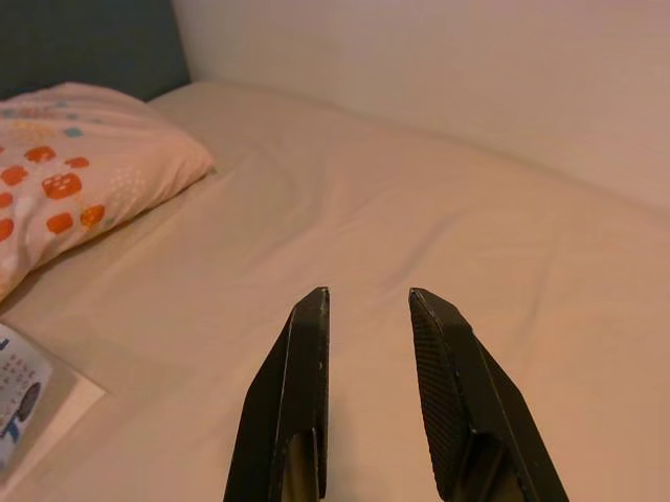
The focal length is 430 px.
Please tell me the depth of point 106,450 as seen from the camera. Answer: 0.40 metres
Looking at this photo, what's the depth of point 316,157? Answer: 0.79 metres
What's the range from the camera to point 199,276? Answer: 0.57 metres
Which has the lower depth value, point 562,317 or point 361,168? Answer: point 562,317
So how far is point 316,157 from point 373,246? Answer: 0.26 metres
